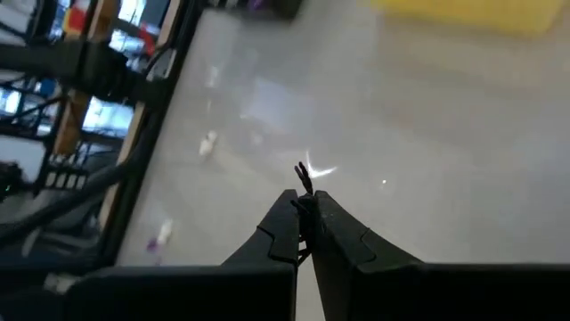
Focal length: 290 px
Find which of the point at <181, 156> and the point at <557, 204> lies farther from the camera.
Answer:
the point at <181, 156>
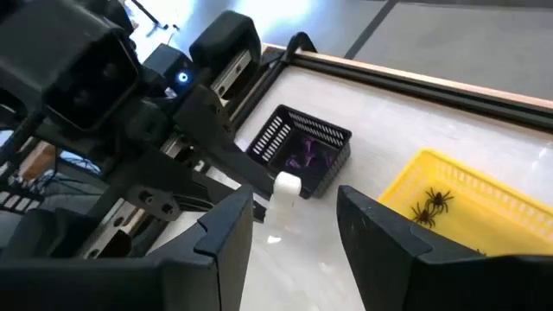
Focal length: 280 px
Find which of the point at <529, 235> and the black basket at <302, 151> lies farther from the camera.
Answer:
the black basket at <302, 151>
